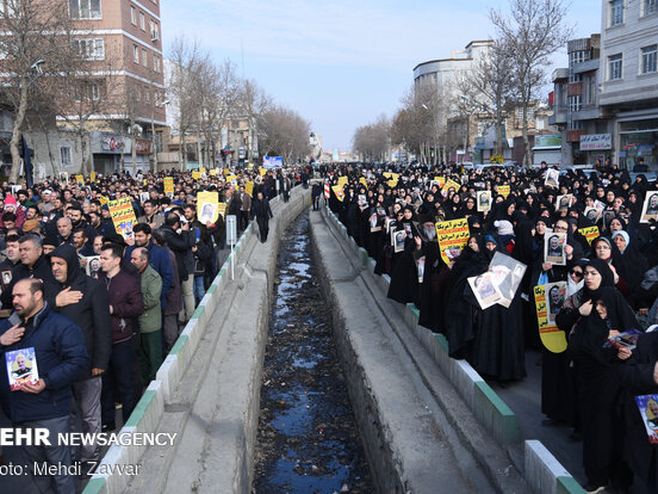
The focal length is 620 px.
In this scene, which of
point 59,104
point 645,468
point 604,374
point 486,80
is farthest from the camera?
point 486,80

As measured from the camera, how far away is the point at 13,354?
433cm

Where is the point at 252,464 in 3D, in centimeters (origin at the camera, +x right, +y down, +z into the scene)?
(-100, 282, 807)

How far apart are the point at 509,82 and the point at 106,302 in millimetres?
35543

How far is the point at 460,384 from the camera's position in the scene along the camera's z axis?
7304 millimetres

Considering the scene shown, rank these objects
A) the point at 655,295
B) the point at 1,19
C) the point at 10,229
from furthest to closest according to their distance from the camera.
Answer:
1. the point at 1,19
2. the point at 10,229
3. the point at 655,295

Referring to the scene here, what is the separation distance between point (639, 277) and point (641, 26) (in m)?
29.2

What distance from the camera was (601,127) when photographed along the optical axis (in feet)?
137

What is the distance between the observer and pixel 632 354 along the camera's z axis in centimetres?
423

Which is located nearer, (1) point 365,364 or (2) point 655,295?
(2) point 655,295

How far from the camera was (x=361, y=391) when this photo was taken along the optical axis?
364 inches

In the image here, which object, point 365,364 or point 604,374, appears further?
point 365,364

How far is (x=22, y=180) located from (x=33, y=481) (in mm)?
26181

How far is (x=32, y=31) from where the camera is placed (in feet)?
77.1

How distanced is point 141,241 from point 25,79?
51.5 ft

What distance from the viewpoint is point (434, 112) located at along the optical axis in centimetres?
6354

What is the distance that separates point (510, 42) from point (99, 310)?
34.5 m

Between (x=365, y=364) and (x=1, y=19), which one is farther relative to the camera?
(x=1, y=19)

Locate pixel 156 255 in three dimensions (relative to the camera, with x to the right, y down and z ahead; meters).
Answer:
(-2.21, 0.11, 7.98)

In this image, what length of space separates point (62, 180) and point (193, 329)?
20.0m

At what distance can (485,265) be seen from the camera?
712cm

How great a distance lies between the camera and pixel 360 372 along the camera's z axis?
943 centimetres

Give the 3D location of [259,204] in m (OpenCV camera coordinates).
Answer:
(-2.34, -1.42, 20.87)
